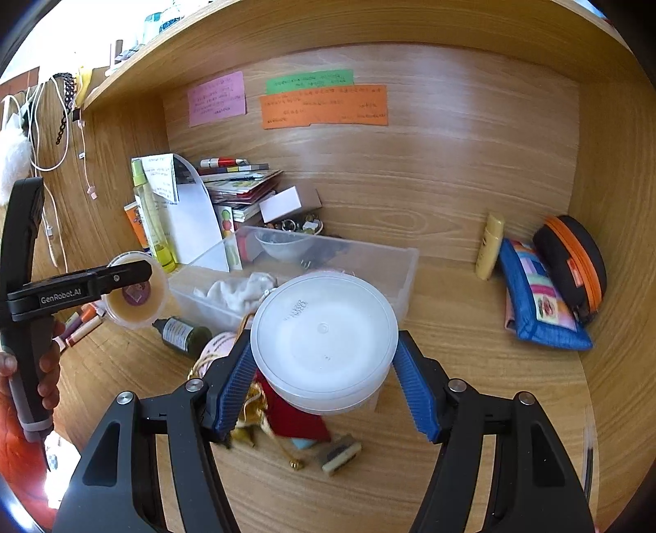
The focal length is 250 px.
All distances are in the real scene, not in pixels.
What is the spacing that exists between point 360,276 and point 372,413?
17.6 centimetres

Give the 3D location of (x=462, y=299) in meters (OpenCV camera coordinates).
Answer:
(0.193, 0.038, 0.314)

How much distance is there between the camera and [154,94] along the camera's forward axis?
0.342 m

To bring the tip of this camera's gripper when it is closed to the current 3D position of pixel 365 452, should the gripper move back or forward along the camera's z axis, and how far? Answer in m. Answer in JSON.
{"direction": "forward", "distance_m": 0.040}

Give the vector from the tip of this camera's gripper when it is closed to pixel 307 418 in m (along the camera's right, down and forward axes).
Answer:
(-0.014, 0.077, 0.044)

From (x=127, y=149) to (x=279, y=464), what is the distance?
0.575 m

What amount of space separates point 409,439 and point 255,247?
1.107 feet

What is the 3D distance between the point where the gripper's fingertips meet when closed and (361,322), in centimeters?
2.8

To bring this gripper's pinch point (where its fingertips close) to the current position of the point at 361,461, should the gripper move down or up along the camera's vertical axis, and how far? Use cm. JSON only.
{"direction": "down", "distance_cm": 11.7}

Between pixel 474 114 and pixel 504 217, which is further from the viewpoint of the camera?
pixel 504 217

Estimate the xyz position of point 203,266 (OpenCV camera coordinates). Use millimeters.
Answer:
(-161, -7, 311)

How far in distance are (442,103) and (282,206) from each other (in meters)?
0.285

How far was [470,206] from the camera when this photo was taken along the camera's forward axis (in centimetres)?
33.7

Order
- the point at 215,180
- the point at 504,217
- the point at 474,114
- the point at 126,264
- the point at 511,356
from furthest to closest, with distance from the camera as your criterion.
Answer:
the point at 215,180 → the point at 504,217 → the point at 474,114 → the point at 511,356 → the point at 126,264

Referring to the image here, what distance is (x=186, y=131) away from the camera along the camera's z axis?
421 mm

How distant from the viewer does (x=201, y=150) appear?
0.438 meters

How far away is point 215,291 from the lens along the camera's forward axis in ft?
0.832

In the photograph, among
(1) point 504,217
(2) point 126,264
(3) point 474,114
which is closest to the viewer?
(2) point 126,264

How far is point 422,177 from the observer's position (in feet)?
1.128

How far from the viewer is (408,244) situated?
40.9 cm

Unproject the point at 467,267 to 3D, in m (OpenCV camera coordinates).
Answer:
(0.238, -0.007, 0.374)

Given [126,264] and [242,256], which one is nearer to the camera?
[126,264]

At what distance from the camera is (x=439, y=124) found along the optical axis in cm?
28.9

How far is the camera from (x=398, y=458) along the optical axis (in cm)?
16.0

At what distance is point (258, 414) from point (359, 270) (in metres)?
0.221

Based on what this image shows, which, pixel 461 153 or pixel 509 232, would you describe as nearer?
pixel 461 153

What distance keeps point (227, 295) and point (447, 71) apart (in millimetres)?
411
